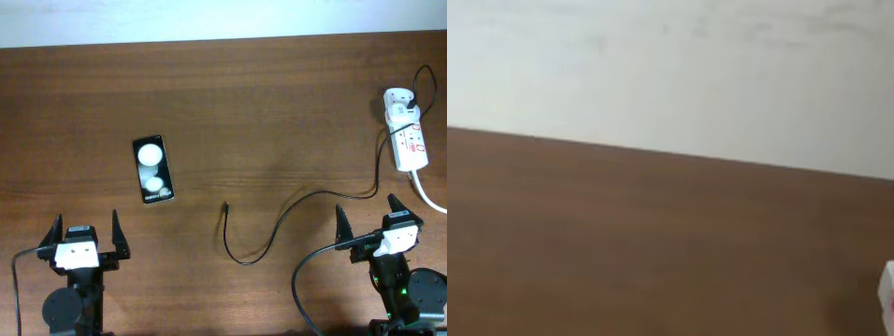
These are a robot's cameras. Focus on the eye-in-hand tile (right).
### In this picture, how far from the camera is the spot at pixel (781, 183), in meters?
Approximately 0.60 m.

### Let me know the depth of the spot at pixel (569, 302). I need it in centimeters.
Approximately 40 cm.

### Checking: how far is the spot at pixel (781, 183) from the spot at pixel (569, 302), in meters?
Approximately 0.26 m.

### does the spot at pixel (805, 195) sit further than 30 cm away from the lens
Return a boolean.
True

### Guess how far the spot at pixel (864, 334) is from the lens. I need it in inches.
Approximately 16 in.

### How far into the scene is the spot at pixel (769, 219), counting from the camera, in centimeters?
Approximately 53 cm.

